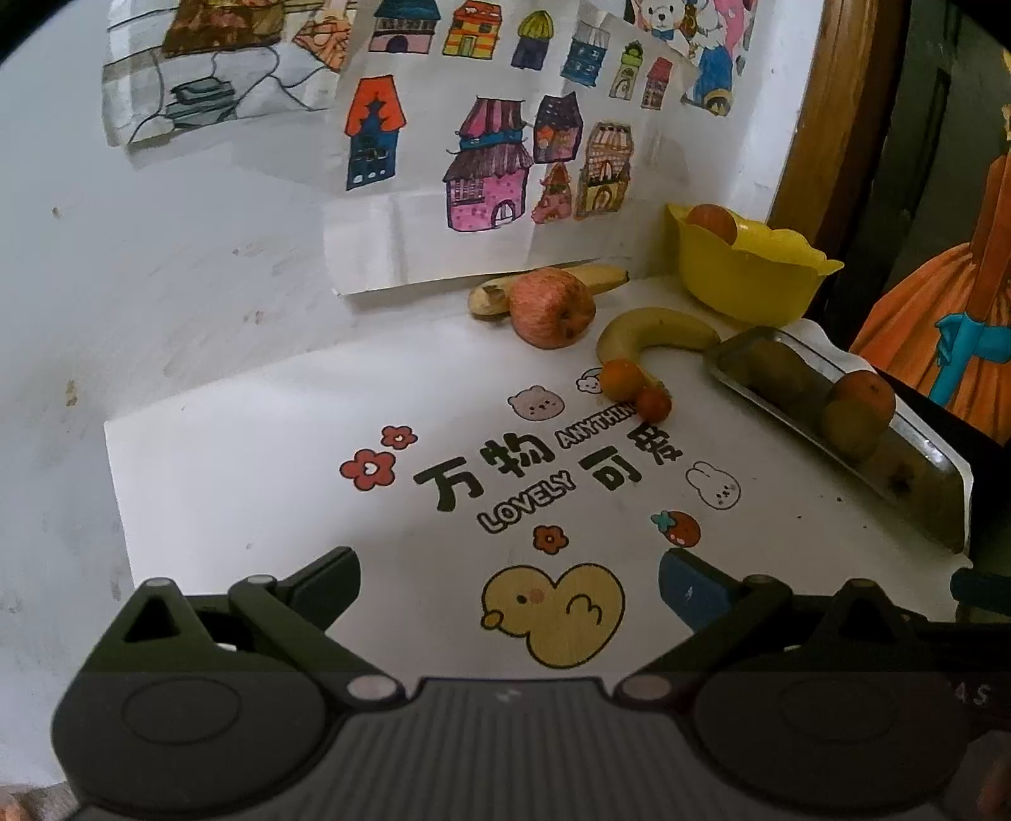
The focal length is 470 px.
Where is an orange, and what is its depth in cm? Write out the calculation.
Position in the image: (623, 380)
Edge pixels: (603, 364), (636, 394)
Span in pixels = sqrt((636 - 603)^2 + (394 - 364)^2) = 45 px
Actual span: about 3.2 cm
Depth = focal length * actual span / span in pixels = 470 * 3.2 / 45 = 33.4 cm
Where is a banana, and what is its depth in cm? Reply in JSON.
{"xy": [637, 329], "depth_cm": 37.8}
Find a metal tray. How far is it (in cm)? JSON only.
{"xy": [907, 472], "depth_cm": 31.6}
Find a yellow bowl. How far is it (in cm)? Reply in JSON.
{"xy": [766, 278], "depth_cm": 41.0}
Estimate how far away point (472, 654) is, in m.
0.19
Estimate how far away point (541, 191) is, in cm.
36.1
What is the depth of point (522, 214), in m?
0.37
